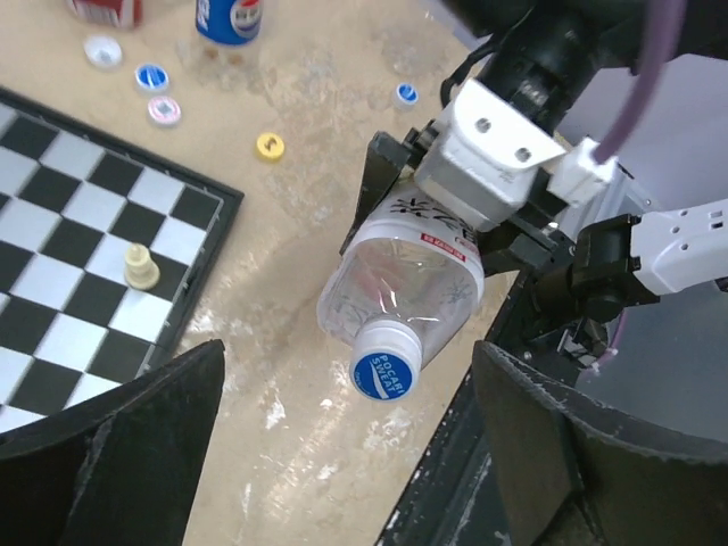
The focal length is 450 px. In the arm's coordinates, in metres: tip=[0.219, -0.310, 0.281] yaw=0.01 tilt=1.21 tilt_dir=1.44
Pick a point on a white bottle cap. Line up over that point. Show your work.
White bottle cap: at (385, 366)
Spot straight below the gripper: (246, 400)
Gap right in the picture ≈ 0.027 m
Gap up in the picture ≈ 0.000 m
Picture right, in the arm's axes = (cos(yaw), sin(yaw)) = (cos(0.01), sin(0.01)) = (1.000, 0.010)
Picture up, in the arm's axes = (-sin(yaw), cos(yaw)) = (-0.010, 1.000)
Move = gap right × picture right + gap up × picture up = 0.027 × (1.000, 0.010) + 0.000 × (-0.010, 1.000) = (0.027, 0.000) m
Target = tip + move = (0.219, -0.310) + (0.027, 0.000) = (0.246, -0.310) m
Length of the move = √(0.027² + 0.000²) = 0.027 m
Lined up before moving (within 0.02 m)? 0.027 ≥ 0.02, so no
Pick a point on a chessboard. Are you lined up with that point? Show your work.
Chessboard: at (84, 193)
Spot straight below the gripper: (246, 400)
Gap right in the picture ≈ -0.150 m
Gap up in the picture ≈ 0.161 m
Picture right, in the arm's axes = (cos(yaw), sin(yaw)) = (cos(0.01), sin(0.01)) = (1.000, 0.010)
Picture up, in the arm's axes = (-sin(yaw), cos(yaw)) = (-0.010, 1.000)
Move = gap right × picture right + gap up × picture up = -0.150 × (1.000, 0.010) + 0.161 × (-0.010, 1.000) = (-0.152, 0.160) m
Target = tip + move = (0.219, -0.310) + (-0.152, 0.160) = (0.067, -0.150) m
Length of the move = √((-0.152)² + 0.160²) = 0.221 m
Lined up (within 0.02 m)? 0.221 ≥ 0.02, so no
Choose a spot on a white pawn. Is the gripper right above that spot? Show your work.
White pawn: at (140, 272)
Spot straight below the gripper: (246, 400)
Gap right in the picture ≈ -0.093 m
Gap up in the picture ≈ 0.086 m
Picture right, in the arm's axes = (cos(yaw), sin(yaw)) = (cos(0.01), sin(0.01)) = (1.000, 0.010)
Picture up, in the arm's axes = (-sin(yaw), cos(yaw)) = (-0.010, 1.000)
Move = gap right × picture right + gap up × picture up = -0.093 × (1.000, 0.010) + 0.086 × (-0.010, 1.000) = (-0.094, 0.085) m
Target = tip + move = (0.219, -0.310) + (-0.094, 0.085) = (0.125, -0.225) m
Length of the move = √((-0.094)² + 0.085²) = 0.127 m
Lined up (within 0.02 m)? 0.127 ≥ 0.02, so no
